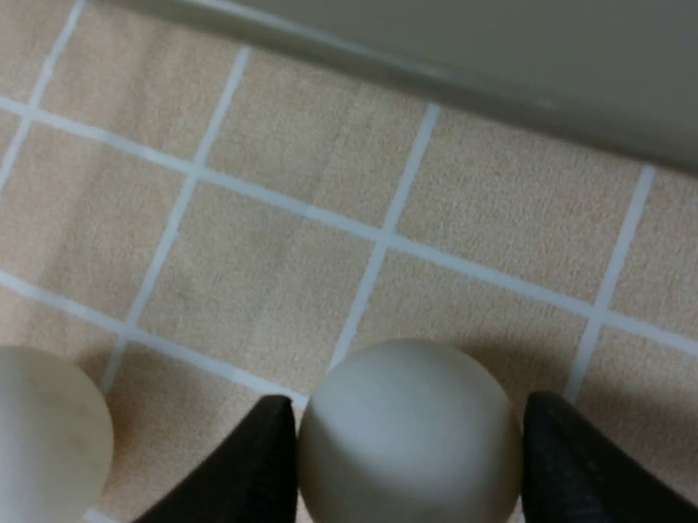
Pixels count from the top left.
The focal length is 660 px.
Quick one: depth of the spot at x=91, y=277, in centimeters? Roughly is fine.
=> Estimated at 16 centimeters.
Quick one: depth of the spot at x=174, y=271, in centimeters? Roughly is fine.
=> Estimated at 15 centimeters.
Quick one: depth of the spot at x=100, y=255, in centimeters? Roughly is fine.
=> Estimated at 16 centimeters.
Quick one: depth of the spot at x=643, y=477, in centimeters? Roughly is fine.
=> Estimated at 8 centimeters.
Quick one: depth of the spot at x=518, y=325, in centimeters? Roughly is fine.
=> Estimated at 14 centimeters.
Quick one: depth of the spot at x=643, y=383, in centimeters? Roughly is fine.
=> Estimated at 13 centimeters.
